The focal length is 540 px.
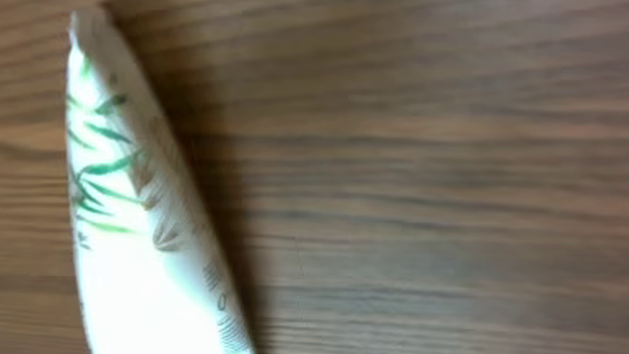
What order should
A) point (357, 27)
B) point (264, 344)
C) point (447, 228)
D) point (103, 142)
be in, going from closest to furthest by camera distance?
point (103, 142) < point (357, 27) < point (447, 228) < point (264, 344)

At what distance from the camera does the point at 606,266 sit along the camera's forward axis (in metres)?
0.20

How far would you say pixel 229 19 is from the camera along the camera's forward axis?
189 mm

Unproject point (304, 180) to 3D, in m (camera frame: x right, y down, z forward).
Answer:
(-0.004, 0.001, 0.206)

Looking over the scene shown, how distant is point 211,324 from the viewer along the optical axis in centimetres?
18.0

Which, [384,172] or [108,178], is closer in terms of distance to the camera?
[108,178]

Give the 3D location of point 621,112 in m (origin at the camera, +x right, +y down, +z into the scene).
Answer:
(0.097, -0.020, 0.187)

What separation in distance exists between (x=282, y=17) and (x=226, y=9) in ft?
0.07

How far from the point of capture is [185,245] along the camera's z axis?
0.570ft

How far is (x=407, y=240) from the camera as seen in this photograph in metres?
0.21

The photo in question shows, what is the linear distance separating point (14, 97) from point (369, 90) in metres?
0.14

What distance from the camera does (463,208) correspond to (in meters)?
0.20

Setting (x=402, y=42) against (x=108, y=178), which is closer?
(x=108, y=178)

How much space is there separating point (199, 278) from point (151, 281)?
1.7 cm

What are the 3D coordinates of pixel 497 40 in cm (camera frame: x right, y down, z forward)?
(5.7, -4.3, 18.4)

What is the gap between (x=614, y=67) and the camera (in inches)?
7.21

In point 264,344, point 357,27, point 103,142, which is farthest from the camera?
point 264,344

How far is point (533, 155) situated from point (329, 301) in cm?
9.4

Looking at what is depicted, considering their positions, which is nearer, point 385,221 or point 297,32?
point 297,32

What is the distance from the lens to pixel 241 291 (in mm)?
226

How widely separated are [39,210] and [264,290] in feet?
0.35

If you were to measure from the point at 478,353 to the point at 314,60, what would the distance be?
133 millimetres

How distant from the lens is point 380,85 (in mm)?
192
